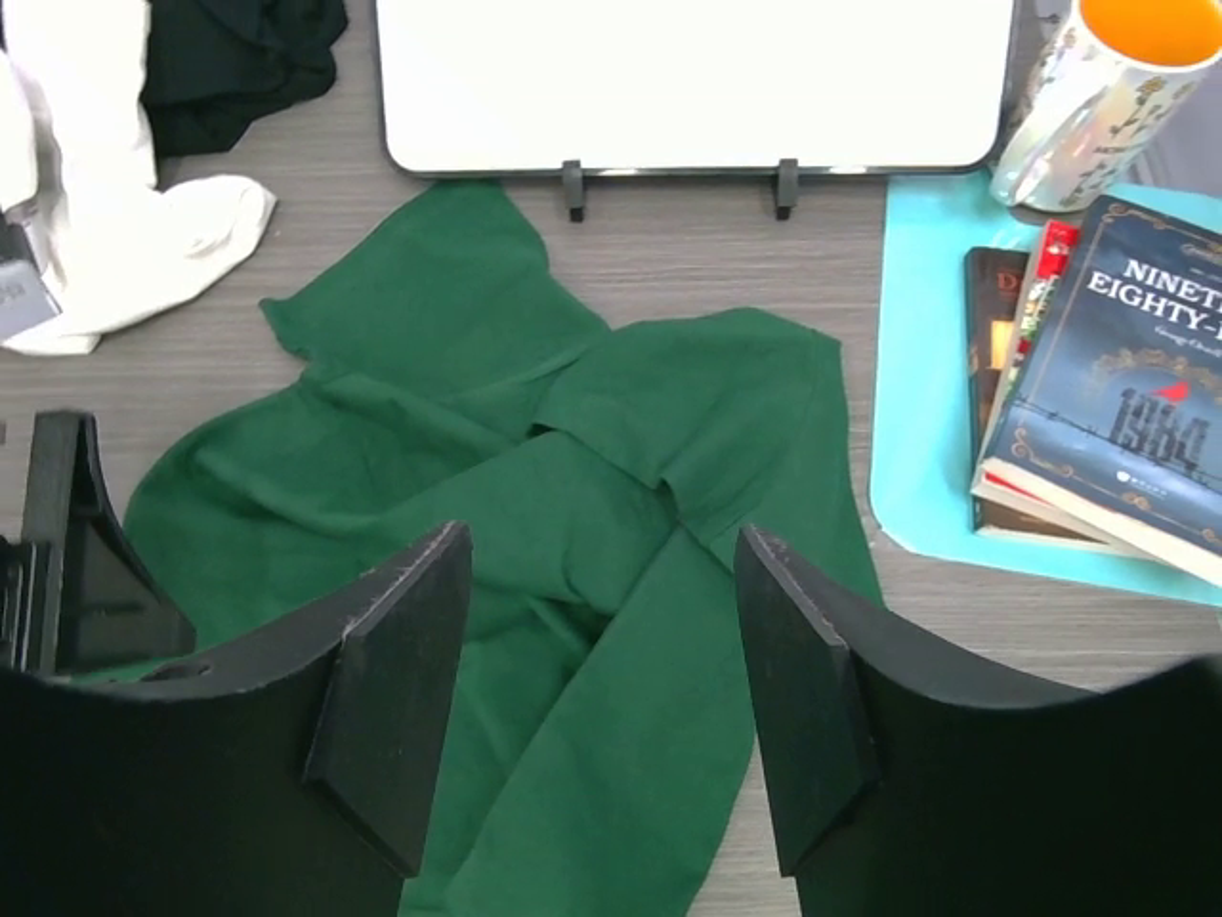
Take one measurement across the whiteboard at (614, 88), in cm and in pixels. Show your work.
True span ≈ 40.9 cm
Edge pixels: (382, 88), (1003, 88)
Span in pixels = 1003 - 382 = 621 px
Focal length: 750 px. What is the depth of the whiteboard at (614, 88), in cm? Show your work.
Distance from the camera = focal length × true span / span in pixels = 750 × 40.9 / 621 = 49.4 cm
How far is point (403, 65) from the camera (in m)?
0.493
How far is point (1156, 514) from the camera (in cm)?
37.9
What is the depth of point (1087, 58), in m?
0.422
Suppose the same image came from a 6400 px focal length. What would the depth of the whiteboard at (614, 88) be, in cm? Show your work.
Distance from the camera = focal length × true span / span in pixels = 6400 × 40.9 / 621 = 421.5 cm
